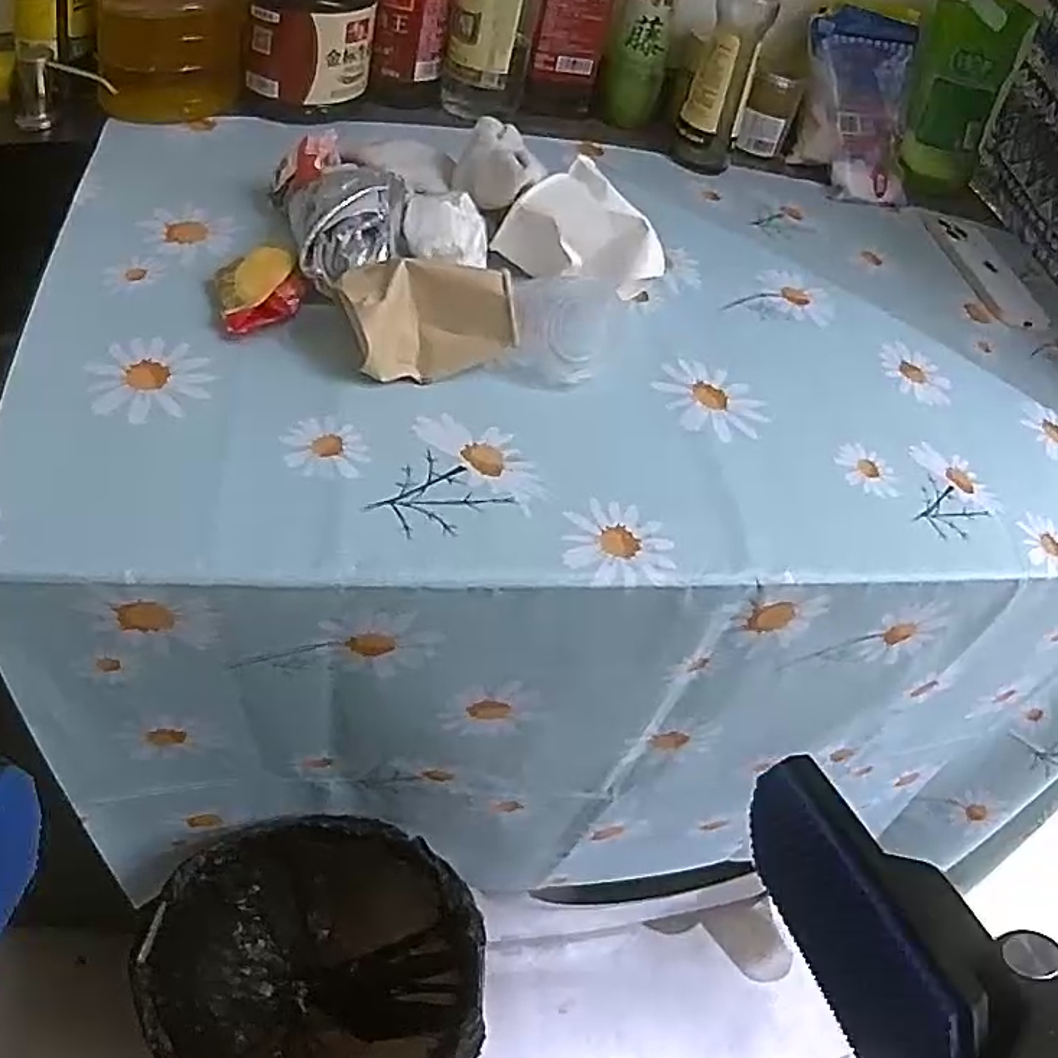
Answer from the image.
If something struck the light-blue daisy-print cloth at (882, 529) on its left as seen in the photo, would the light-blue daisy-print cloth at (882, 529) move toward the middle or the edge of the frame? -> the edge
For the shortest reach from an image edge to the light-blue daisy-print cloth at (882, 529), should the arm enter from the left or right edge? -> right
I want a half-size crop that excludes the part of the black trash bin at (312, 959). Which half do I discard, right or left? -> left
